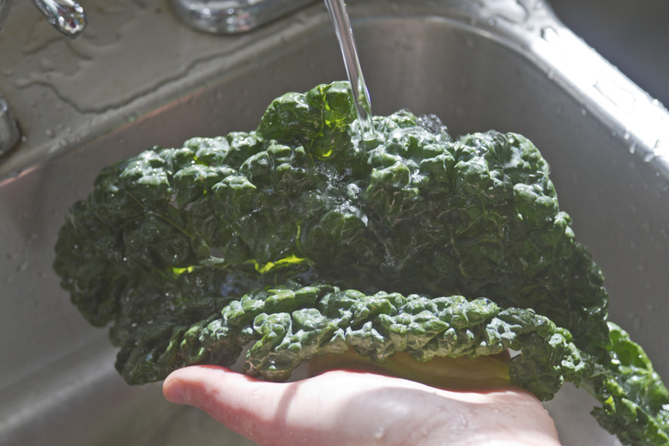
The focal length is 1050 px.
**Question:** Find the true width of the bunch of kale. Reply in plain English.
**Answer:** The estimated width of the bunch of kale is 124 mm.

